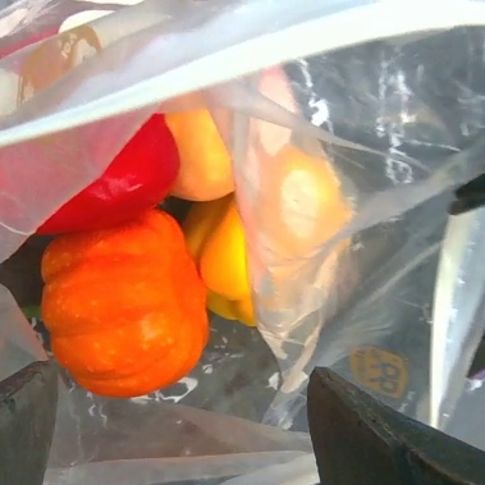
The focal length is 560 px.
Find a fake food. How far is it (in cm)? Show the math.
Position in the image: (124, 316)
Opposite edges: (102, 229), (149, 391)
Apparent size = √((149 - 102)² + (391 - 229)²) = 169 px
Actual size ≈ 6.5 cm
Distance = focal length × actual size / apparent size = 560 × 6.5 / 169 = 21.5 cm
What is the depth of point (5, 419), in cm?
11.0
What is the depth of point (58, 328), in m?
0.21
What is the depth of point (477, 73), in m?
0.08
